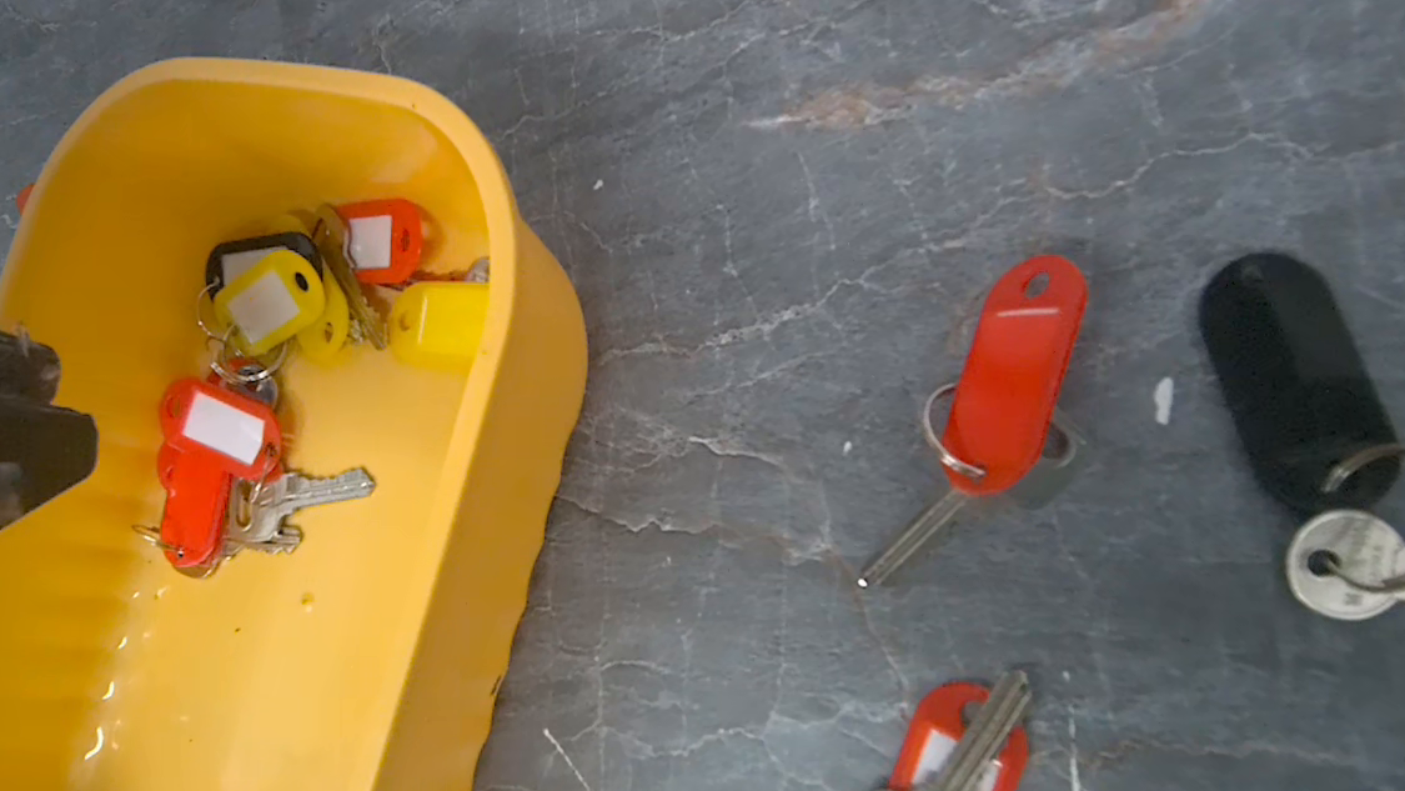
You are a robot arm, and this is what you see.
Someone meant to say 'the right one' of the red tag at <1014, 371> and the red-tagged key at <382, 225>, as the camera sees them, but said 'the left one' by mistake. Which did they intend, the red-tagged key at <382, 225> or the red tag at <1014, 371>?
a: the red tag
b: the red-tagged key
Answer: a
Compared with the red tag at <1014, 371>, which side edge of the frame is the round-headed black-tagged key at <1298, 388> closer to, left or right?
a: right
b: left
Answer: a
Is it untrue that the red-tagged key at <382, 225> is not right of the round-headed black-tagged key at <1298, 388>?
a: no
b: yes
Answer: a
